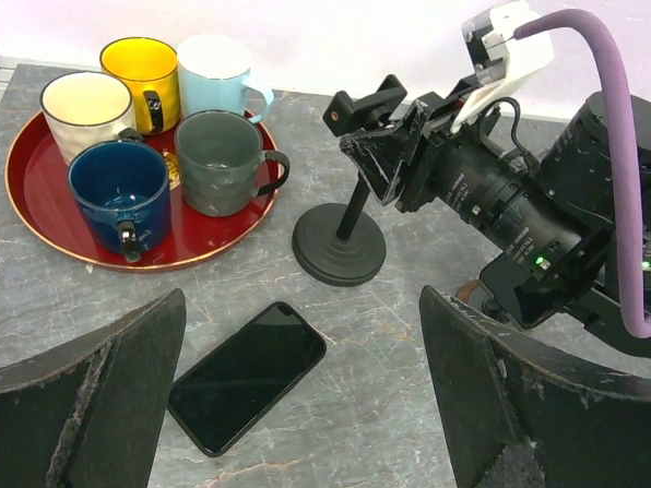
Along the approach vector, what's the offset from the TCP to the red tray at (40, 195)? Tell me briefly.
10.2 inches in the pointing direction.
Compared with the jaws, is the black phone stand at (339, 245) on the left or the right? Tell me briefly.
Easy: right.
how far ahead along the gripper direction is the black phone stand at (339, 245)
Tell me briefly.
Roughly 9.1 inches ahead of the tips.
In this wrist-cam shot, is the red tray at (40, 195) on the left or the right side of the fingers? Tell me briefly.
Confirmed: left.
